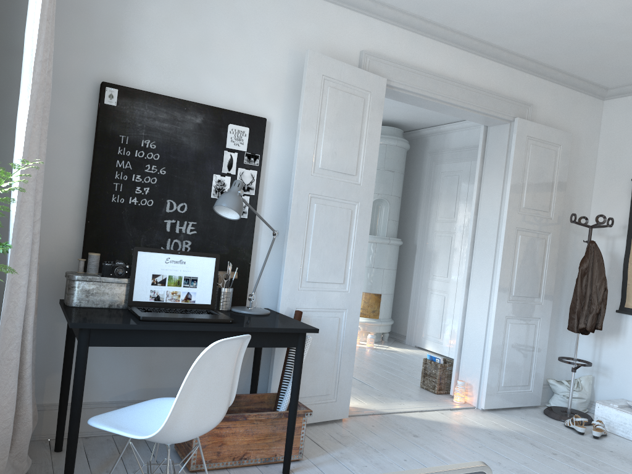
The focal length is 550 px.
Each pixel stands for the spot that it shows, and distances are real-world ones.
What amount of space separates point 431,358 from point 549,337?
41.1 inches

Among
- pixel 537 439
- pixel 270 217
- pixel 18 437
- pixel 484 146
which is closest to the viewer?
pixel 18 437

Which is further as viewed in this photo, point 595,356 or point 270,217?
point 595,356

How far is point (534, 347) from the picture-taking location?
4589 mm

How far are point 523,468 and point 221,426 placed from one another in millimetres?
1816

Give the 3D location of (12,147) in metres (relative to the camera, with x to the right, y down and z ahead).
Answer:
(-1.53, -0.50, 2.75)

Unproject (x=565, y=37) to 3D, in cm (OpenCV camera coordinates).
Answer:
(175, -147, 385)

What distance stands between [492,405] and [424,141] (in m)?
3.90

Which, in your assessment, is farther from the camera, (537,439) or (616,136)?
(616,136)

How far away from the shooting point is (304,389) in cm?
349

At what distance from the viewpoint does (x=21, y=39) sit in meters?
2.74

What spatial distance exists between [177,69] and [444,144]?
4485 millimetres

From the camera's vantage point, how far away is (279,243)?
3.49 meters

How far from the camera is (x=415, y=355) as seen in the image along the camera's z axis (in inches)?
252

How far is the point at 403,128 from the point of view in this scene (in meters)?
7.24

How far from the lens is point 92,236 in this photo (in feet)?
9.53

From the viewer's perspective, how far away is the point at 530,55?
4.26 metres

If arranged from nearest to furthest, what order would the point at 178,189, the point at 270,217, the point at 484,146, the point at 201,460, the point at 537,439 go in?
the point at 201,460
the point at 178,189
the point at 270,217
the point at 537,439
the point at 484,146

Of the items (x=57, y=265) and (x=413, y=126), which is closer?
(x=57, y=265)

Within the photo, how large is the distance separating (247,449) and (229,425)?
0.18 meters

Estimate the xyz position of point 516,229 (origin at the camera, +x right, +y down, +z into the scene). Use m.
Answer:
(1.61, -0.14, 4.39)

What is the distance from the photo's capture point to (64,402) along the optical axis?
274 centimetres

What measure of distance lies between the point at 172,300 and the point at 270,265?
2.68 ft
